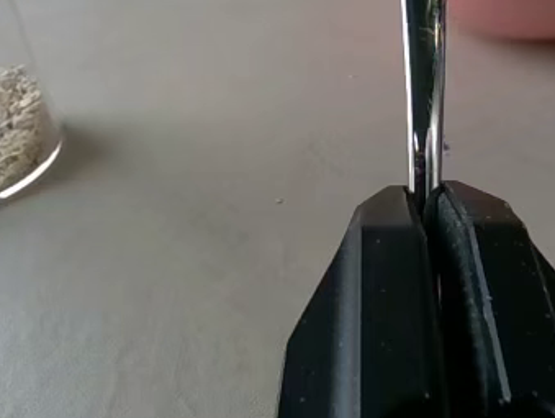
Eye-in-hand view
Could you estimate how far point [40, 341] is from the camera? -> Maybe 0.157 metres.
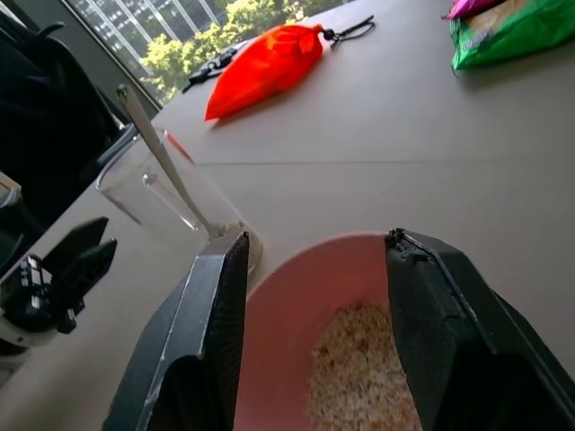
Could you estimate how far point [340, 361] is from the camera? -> Maybe 0.181 metres.
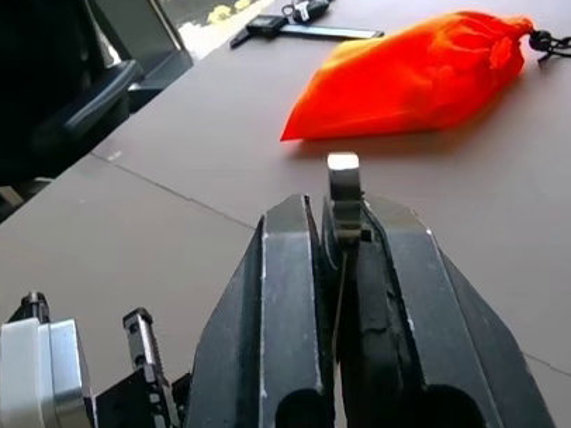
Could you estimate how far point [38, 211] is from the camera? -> Maybe 0.605 metres.
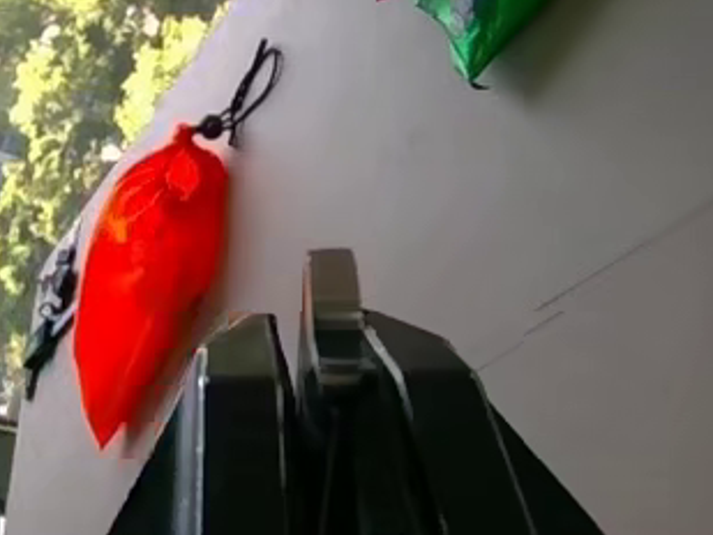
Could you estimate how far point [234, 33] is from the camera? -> Maybe 0.665 metres.
